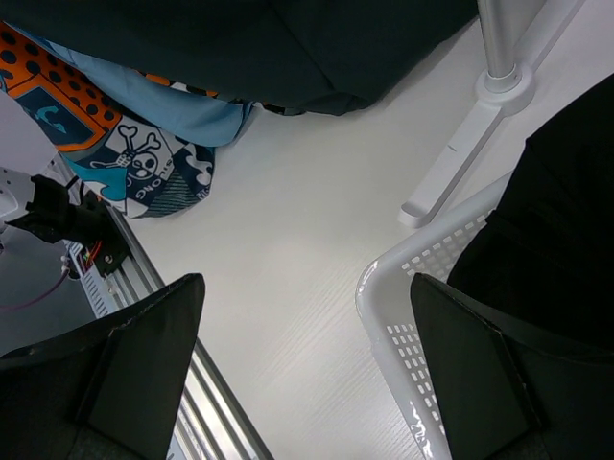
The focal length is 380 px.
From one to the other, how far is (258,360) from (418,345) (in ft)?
0.708

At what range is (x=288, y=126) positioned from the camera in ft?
1.829

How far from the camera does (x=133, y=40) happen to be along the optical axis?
0.349 metres

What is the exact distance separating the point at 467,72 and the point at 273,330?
393 millimetres

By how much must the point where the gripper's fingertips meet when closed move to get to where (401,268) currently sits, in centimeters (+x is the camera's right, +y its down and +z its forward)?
(8.0, 1.1, 17.5)

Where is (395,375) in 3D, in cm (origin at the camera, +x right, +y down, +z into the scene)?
(6.5, 10.9, 28.9)

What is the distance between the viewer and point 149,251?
615 mm

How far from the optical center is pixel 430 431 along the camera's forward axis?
0.268 meters

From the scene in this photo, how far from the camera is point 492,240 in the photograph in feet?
0.968

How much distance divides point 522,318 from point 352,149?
0.964ft

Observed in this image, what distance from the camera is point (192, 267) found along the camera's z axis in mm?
560

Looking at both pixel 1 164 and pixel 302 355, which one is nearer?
pixel 302 355

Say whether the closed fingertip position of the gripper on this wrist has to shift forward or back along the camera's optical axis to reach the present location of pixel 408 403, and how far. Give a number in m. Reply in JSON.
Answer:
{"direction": "forward", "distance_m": 0.130}

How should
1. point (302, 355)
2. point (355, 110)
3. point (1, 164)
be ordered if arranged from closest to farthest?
point (302, 355), point (355, 110), point (1, 164)

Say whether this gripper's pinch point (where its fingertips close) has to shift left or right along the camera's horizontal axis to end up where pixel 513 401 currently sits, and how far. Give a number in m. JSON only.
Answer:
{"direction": "right", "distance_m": 0.043}

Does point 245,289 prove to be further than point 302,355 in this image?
Yes

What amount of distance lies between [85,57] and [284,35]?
20.7 centimetres

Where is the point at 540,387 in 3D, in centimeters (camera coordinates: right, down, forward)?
(4.1, 2.8, 6.7)

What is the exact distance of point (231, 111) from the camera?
21.77 inches

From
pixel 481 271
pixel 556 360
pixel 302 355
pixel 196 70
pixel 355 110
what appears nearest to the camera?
pixel 556 360

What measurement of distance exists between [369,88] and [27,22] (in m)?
0.345

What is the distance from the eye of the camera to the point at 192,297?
0.447ft

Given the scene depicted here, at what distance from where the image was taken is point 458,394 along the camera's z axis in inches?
4.11

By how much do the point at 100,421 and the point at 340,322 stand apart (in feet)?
1.202

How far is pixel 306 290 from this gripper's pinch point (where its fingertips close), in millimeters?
316

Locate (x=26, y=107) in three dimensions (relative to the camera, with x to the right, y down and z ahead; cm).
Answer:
(-30.9, -13.7, 40.3)

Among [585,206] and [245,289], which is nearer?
[585,206]
